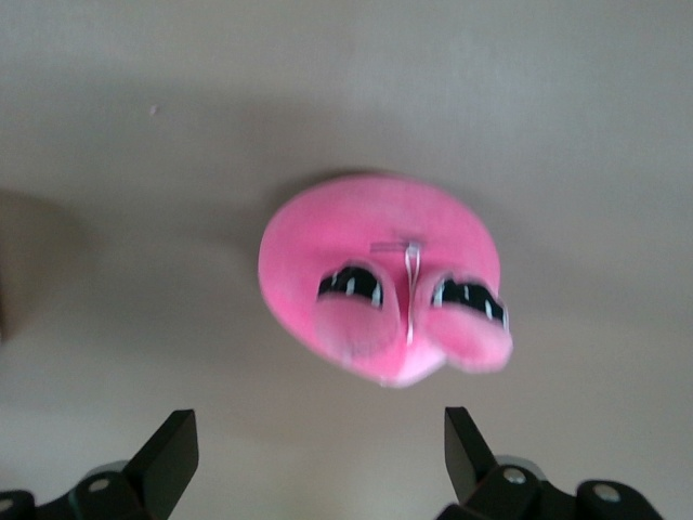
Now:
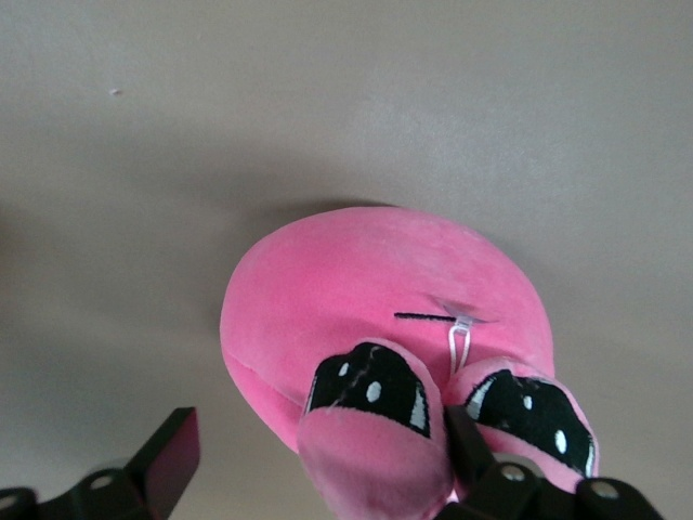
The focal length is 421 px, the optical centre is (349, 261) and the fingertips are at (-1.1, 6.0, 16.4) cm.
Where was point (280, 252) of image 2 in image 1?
[294, 215]
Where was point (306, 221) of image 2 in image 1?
[311, 190]
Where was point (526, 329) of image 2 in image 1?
[466, 249]
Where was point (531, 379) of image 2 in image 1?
[465, 278]
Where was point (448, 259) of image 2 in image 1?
[409, 209]
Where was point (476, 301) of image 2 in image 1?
[427, 234]
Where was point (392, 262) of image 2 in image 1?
[368, 214]
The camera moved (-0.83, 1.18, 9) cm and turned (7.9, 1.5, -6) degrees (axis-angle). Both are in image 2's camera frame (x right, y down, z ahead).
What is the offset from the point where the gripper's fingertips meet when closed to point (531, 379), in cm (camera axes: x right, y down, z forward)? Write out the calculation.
Same point in image 1: (465, 278)
Lens distortion: small
Without the rotation = (465, 278) rotated by (-7.9, -1.5, 6) degrees = (450, 348)
Disparity in x = 450 - 531 = -81 px
Pixels from centre = 450 - 349 = 101 px
Depth = (focal length * move right - pixels from centre * move ahead) / disparity = (421 * (-0.83) - 101 * 9) / (-81) = (-349.43 - 909) / (-81) = -1258.43 / (-81) = 15.5 cm
Right of the camera = (x - centre x) * depth / focal length = (531 - 349) * 15.5 / 421 = 6.7 cm
Down from the camera = (y - centre y) * depth / focal length = (379 - 261) * 15.5 / 421 = 4.3 cm
From the fingertips = (right, down, depth) - fingertips = (6.7, 4.3, 15.5) - (-1.1, 6.0, 16.4) = (7.8, -1.7, -0.9) cm
Would the fingertips close on that exact spot? no
